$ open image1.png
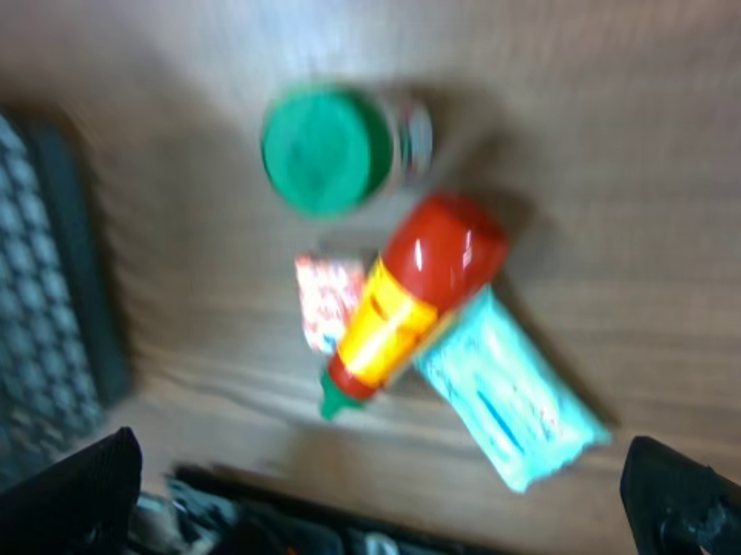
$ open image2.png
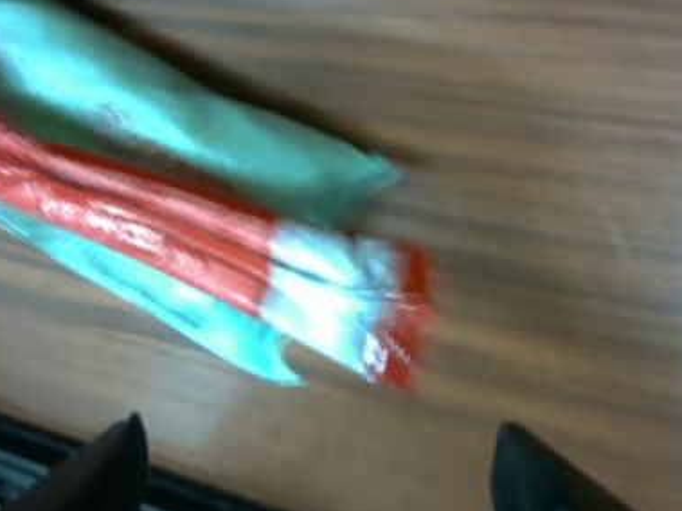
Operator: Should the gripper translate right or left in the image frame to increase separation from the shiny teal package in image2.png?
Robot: Right.
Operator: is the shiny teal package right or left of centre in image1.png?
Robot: Right.
